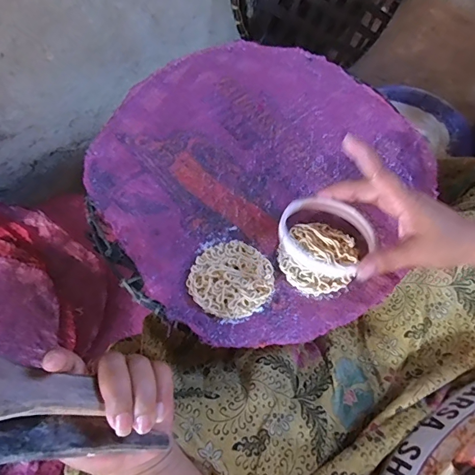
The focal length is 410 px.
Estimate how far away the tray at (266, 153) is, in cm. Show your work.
Endpoints: (83, 185), (436, 185)
Physical size ≈ 38.2 cm
Size in the image = 436 - 83 = 353 px
Depth = focal length · physical size / size in the image = 410 · 38.2 / 353 = 44.4 cm
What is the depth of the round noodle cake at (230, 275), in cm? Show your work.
Endpoints: (186, 280), (274, 280)
Physical size ≈ 8.4 cm
Size in the image = 274 - 186 = 88 px
Depth = focal length · physical size / size in the image = 410 · 8.4 / 88 = 39.1 cm
